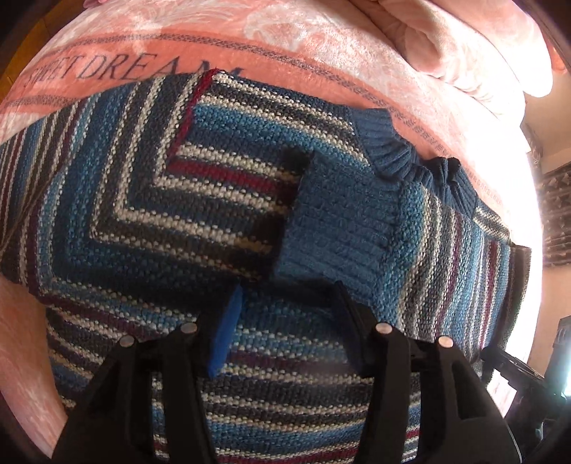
- I want the one farther from the camera, the surface at x=150, y=116 or the surface at x=441, y=139. Reply in plain English.
- Probably the surface at x=441, y=139.
- the surface at x=358, y=247 further than 3 in from cam
- yes
- Looking at this photo, what's the depth of the surface at x=285, y=415? A rough figure will do. Reply in plain English.
- 4 in or so.
